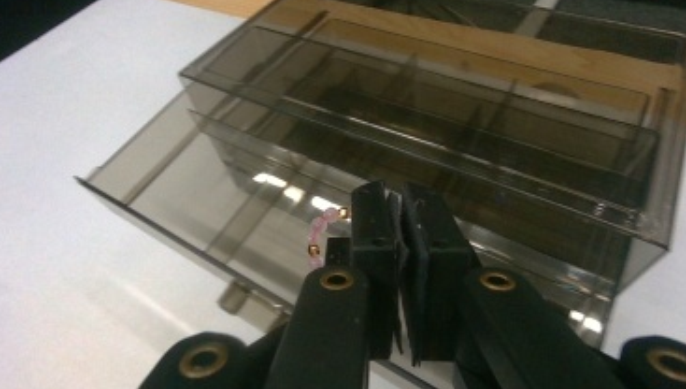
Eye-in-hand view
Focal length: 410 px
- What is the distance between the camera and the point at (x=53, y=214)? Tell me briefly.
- Estimated at 31.2 cm.
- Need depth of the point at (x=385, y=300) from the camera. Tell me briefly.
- About 7.8 cm.
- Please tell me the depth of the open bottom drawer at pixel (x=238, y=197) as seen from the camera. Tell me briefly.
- That's 30.1 cm.
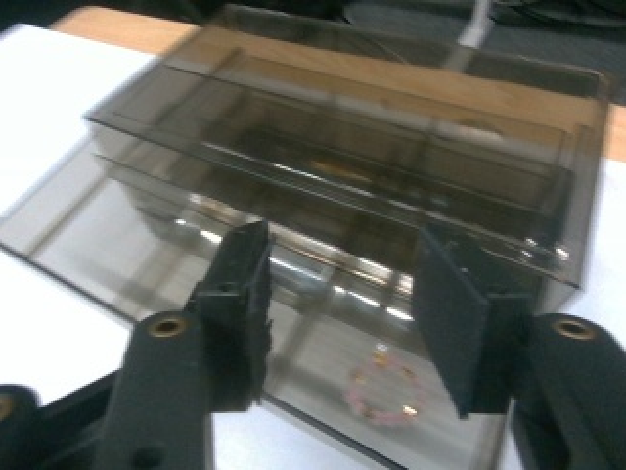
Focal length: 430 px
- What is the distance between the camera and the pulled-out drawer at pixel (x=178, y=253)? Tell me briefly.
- Estimated at 28.8 cm.
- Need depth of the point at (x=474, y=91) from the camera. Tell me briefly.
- About 24.2 cm.
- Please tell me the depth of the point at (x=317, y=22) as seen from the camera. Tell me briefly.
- That's 25.6 cm.
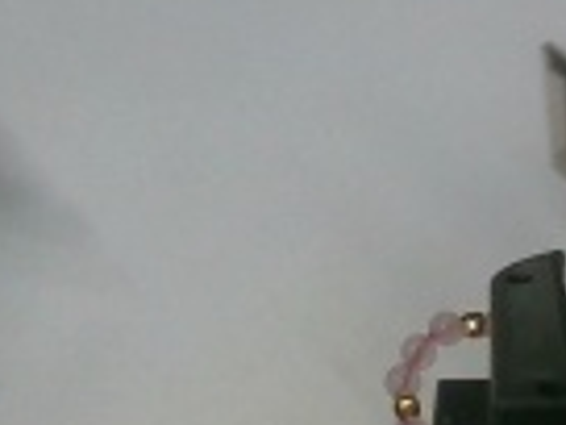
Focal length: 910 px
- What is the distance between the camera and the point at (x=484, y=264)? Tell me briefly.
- Estimated at 22.3 cm.
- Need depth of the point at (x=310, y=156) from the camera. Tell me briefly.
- About 25.9 cm.
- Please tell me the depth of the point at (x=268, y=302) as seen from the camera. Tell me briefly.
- That's 23.4 cm.
